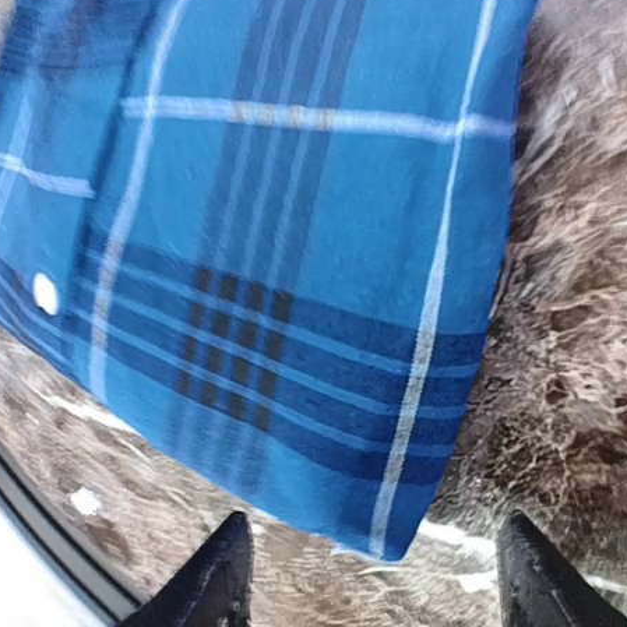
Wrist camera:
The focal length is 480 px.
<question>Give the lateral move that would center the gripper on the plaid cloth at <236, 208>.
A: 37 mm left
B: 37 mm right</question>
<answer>A: 37 mm left</answer>
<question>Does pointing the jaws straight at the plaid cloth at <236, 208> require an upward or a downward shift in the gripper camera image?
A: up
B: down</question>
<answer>A: up</answer>
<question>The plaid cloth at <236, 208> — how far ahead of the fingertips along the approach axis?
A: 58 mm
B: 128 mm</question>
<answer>A: 58 mm</answer>
